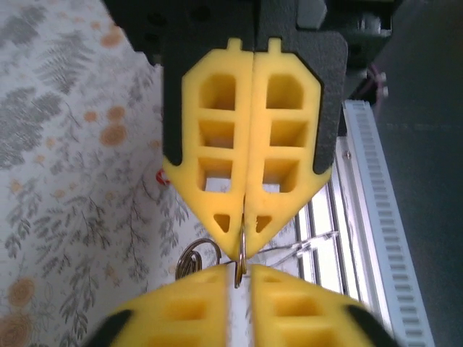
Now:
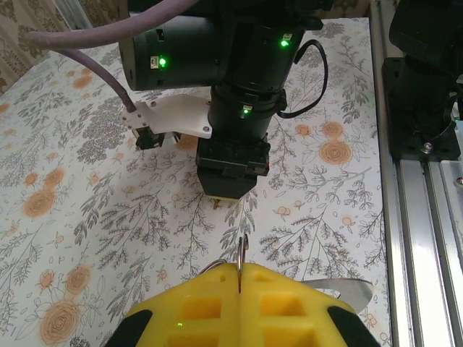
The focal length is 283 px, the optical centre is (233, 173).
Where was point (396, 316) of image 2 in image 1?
[302, 268]
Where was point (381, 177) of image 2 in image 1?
hidden
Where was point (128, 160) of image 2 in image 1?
[51, 162]
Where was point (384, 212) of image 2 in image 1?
hidden
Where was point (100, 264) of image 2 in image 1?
[43, 273]
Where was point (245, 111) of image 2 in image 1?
moved
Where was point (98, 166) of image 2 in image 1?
[16, 172]
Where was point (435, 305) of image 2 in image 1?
[328, 255]
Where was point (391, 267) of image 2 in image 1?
[298, 231]
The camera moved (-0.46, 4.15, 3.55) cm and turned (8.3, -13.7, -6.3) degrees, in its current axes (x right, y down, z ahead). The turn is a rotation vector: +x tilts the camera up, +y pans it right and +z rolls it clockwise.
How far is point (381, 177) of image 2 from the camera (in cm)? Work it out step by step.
Match in image 1: hidden, so can't triangulate
Depth ≈ 32.8 cm
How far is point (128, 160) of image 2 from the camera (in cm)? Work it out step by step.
Match in image 1: (51, 162)
Lens distortion: small
Without the rotation = (51, 162) rotated by (-8.3, 13.7, 6.3) degrees = (135, 188)
Parallax in y = 188 − 160 = 28 px
Pixels from centre = 188 − 173 = 15 px
Depth = (focal length × move down − pixels from centre × move ahead) ÷ parallax = (283 × 4.15 − 15 × 3.55) ÷ 28 = (1174.45 − 53.25) ÷ 28 = 1121.2 ÷ 28 = 40.0 cm
